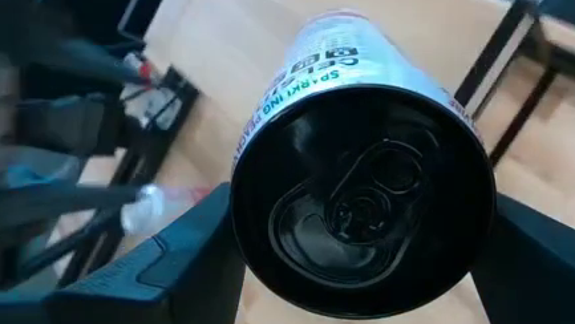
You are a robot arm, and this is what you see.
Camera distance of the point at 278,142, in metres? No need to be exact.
0.09 m
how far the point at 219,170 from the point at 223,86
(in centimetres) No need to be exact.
22 cm
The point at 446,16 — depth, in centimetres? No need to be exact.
31 cm
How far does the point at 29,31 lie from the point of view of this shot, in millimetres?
222 mm
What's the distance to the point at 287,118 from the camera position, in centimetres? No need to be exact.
9 cm
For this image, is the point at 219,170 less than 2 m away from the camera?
yes
